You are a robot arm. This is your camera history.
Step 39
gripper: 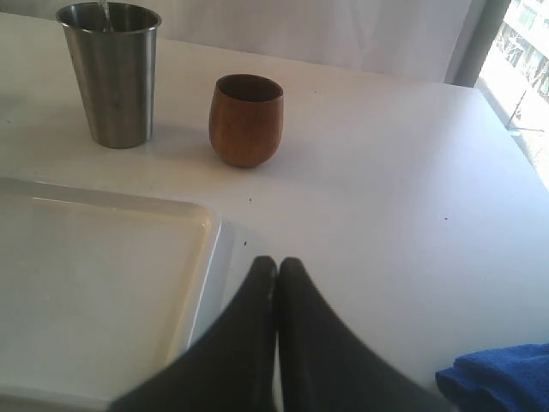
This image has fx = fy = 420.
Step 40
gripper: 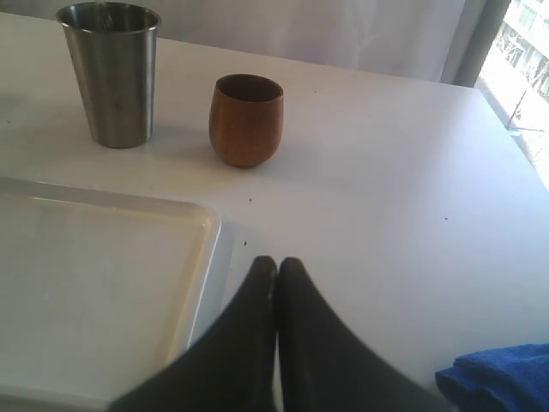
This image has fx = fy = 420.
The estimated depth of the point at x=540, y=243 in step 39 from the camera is 0.39 m.
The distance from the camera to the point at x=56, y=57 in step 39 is 0.62 m.
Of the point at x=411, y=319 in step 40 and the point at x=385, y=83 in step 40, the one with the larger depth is the point at x=385, y=83 in step 40.
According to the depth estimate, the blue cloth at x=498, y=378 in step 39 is 0.24 m from the camera.
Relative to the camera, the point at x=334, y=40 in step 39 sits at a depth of 0.74 m.
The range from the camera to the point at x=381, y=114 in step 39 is 0.59 m.
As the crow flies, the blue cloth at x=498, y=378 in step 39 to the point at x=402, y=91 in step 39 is 0.51 m.
